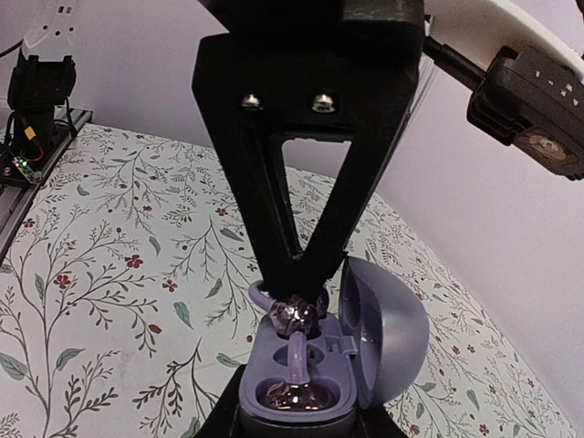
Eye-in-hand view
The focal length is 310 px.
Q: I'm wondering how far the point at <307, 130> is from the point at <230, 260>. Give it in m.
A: Roughly 0.270 m in a straight line.
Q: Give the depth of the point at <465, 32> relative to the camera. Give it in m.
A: About 0.079 m from the camera.
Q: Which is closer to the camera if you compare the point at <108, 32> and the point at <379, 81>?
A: The point at <379, 81> is nearer.
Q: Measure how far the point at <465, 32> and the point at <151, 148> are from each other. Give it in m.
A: Straight line: 0.524 m.
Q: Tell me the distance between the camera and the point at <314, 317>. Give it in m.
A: Approximately 0.088 m.
